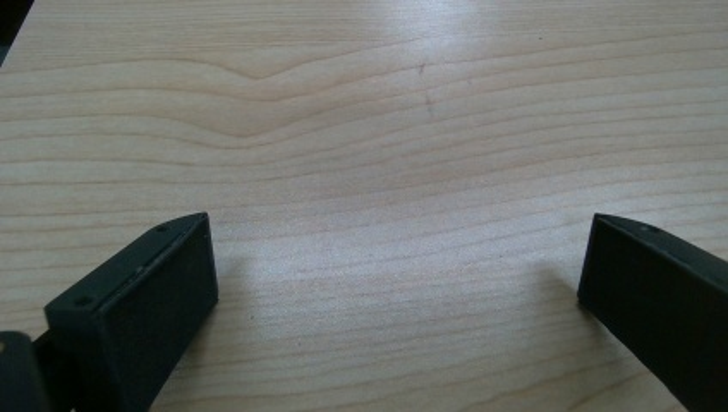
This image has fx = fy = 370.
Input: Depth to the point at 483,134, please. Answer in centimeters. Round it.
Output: About 12 centimeters from the camera.
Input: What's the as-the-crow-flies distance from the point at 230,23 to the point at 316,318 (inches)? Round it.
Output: 5 inches or so.
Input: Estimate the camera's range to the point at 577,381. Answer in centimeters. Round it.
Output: Estimated at 9 centimeters.
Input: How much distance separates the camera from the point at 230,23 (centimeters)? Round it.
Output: About 14 centimeters from the camera.
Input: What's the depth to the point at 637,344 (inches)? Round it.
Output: Somewhere near 3 inches.
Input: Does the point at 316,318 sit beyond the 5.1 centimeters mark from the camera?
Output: yes
